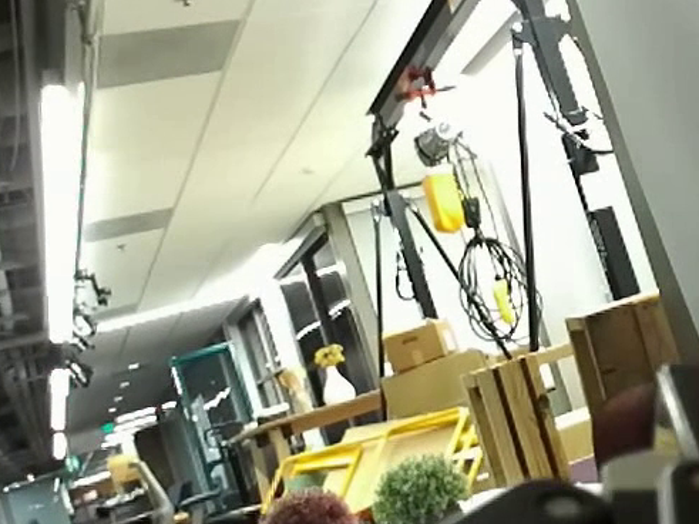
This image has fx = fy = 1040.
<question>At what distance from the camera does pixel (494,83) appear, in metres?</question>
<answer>Around 4.564 metres</answer>
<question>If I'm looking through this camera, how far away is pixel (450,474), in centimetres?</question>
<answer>Around 127.9 centimetres</answer>
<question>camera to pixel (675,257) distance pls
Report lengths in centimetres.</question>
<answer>Around 220.8 centimetres</answer>
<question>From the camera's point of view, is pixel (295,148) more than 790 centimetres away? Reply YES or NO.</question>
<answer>NO</answer>
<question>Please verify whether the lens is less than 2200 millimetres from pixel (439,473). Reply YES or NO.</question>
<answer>YES</answer>
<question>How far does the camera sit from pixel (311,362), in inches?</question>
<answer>Around 258.4 inches</answer>
